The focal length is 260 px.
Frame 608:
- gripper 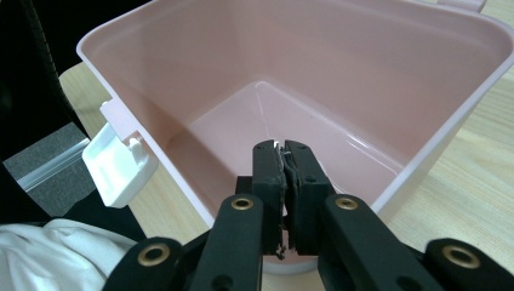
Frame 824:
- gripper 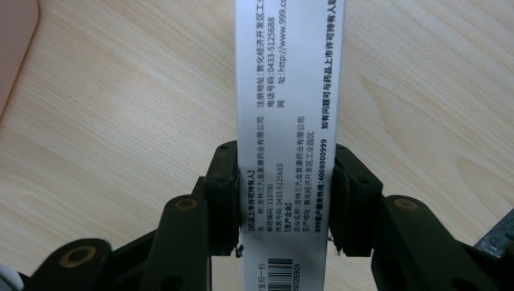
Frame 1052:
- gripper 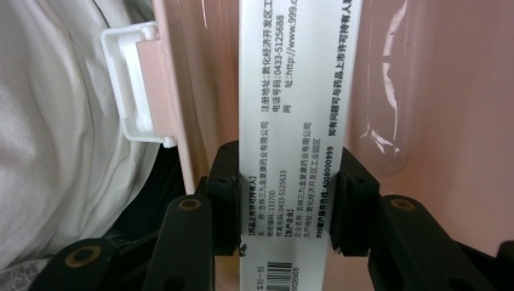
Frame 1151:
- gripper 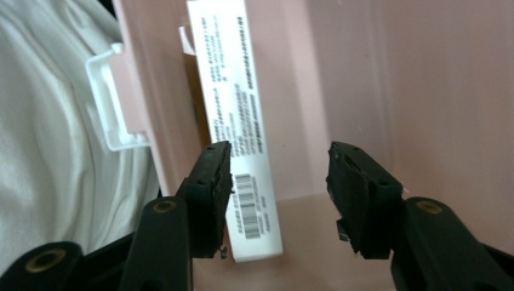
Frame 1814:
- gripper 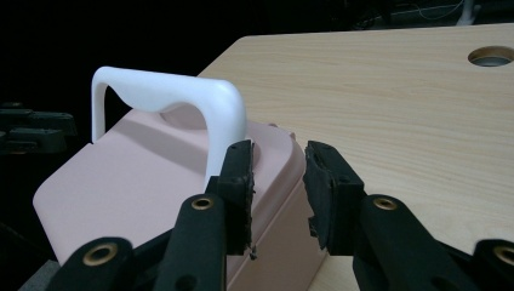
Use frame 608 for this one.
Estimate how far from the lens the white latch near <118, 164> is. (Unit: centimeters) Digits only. 13.1
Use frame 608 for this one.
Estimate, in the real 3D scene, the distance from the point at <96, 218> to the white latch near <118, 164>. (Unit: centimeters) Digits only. 19.5
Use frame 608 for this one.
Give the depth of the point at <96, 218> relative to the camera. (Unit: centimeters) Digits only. 28.2
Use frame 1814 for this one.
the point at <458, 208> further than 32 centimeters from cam no
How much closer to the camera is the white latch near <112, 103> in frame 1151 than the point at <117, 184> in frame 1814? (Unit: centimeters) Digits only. 8.0
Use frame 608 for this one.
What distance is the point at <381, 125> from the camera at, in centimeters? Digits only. 21.7
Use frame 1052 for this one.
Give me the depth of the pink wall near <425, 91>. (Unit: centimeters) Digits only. 20.3
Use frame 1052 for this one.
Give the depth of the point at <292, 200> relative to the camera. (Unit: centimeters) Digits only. 8.2
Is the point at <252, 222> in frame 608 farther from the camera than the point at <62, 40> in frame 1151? no
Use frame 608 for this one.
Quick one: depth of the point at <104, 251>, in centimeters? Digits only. 23.5
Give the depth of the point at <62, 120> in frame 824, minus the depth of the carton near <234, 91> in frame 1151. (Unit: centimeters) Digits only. 3.7
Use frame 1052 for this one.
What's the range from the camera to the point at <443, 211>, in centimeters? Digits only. 17.0
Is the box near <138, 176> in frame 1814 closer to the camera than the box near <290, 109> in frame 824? no
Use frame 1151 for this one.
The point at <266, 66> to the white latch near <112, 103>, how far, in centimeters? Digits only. 13.2
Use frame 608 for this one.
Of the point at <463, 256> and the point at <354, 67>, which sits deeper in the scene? point at <354, 67>
